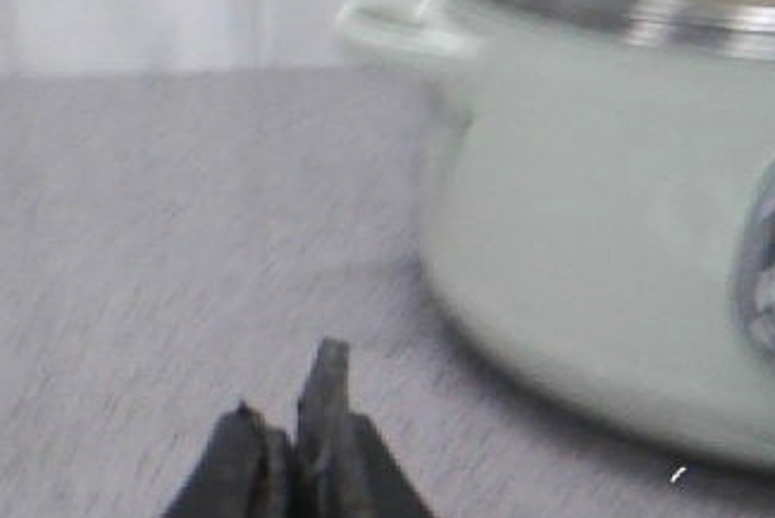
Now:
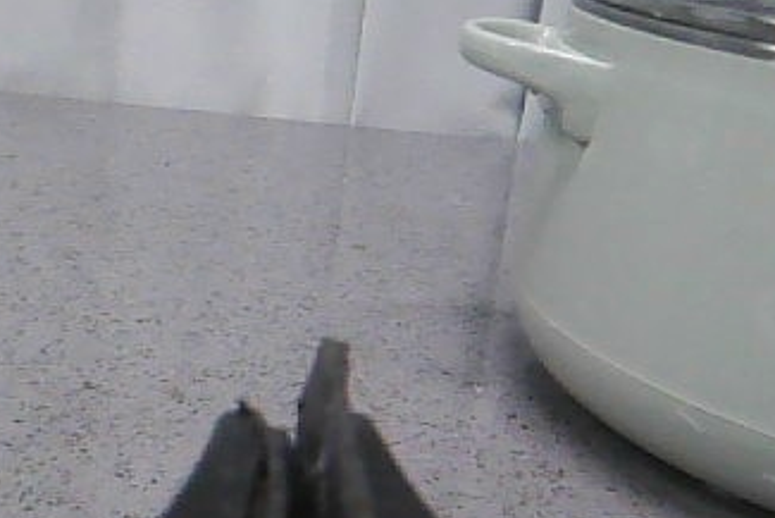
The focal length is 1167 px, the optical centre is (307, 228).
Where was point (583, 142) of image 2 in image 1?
[466, 123]
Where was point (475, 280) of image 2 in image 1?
[393, 233]
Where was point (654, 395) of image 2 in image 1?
[565, 358]
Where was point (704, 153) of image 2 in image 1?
[586, 131]
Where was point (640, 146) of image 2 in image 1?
[526, 125]
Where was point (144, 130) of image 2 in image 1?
[53, 105]
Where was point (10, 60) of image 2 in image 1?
out of view
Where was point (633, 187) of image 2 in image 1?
[524, 164]
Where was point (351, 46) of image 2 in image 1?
out of view
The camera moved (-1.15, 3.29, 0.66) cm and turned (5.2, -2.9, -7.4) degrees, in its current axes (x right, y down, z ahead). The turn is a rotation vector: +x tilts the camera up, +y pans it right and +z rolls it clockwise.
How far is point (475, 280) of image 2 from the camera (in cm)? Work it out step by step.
Same point in image 1: (393, 233)
Lens distortion: small
With the camera's turn undone = (393, 233) rotated by (-5.2, 2.9, 7.4) degrees = (445, 354)
Parallax in y = 354 - 280 = 74 px
Pixels from centre = 354 - 228 = 126 px
Depth = (focal length * move down - pixels from centre * move ahead) / parallax = (1167 * 3.29 - 126 * 0.66) / 74 = (3839.43 - 83.16) / 74 = 3756.27 / 74 = 50.8 cm
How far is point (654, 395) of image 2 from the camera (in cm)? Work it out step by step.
Same point in image 1: (565, 358)
Lens distortion: small
With the camera's turn undone = (565, 358) rotated by (-5.2, 2.9, 7.4) degrees = (606, 506)
Parallax in y = 506 - 395 = 111 px
Pixels from centre = 506 - 228 = 278 px
Depth = (focal length * move down - pixels from centre * move ahead) / parallax = (1167 * 3.29 - 278 * 0.66) / 111 = (3839.43 - 183.48) / 111 = 3655.95 / 111 = 32.9 cm
